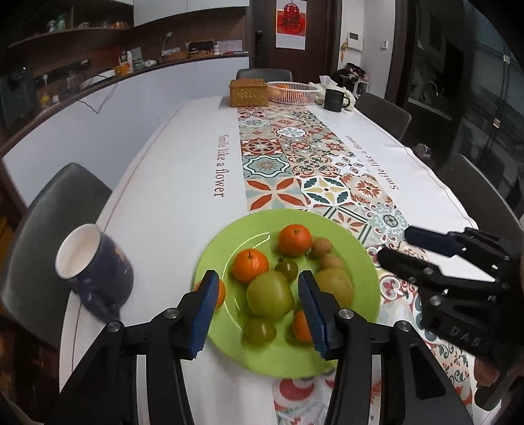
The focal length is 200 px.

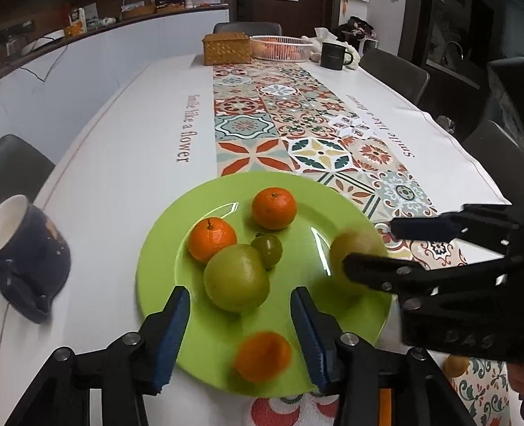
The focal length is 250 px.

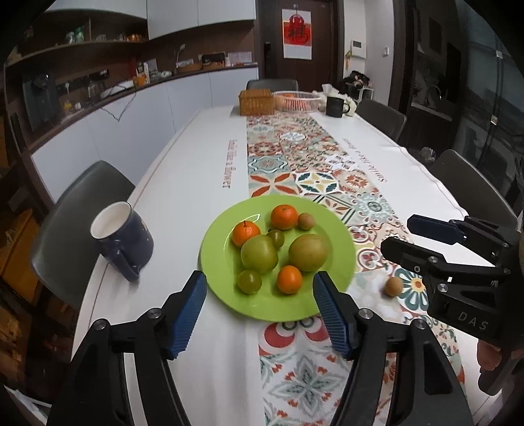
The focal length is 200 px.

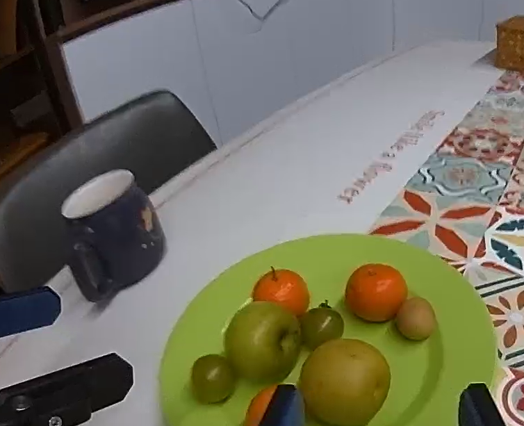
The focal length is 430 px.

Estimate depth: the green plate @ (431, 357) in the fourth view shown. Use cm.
24.0
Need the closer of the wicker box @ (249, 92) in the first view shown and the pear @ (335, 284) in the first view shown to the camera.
pear
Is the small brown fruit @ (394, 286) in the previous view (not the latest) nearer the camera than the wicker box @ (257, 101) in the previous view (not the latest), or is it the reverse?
small brown fruit
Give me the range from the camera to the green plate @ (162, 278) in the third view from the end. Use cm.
18.4
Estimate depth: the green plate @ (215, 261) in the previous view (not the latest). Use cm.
26.5
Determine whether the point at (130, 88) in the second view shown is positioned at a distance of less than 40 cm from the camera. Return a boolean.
false
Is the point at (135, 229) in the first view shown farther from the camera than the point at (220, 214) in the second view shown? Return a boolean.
true
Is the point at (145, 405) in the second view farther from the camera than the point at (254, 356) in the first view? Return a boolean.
false
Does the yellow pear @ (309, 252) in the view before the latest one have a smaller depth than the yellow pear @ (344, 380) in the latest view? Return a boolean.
false
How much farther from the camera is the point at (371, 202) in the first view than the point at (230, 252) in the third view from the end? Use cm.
18.4
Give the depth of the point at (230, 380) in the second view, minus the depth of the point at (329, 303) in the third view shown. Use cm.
4.2
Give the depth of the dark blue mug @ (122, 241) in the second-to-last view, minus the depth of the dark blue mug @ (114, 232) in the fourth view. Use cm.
-13.9
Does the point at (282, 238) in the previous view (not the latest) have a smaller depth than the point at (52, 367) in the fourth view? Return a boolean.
true
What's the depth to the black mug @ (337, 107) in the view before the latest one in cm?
77.8
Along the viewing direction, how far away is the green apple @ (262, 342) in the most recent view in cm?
24.1
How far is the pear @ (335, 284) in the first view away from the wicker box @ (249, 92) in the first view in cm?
78.7
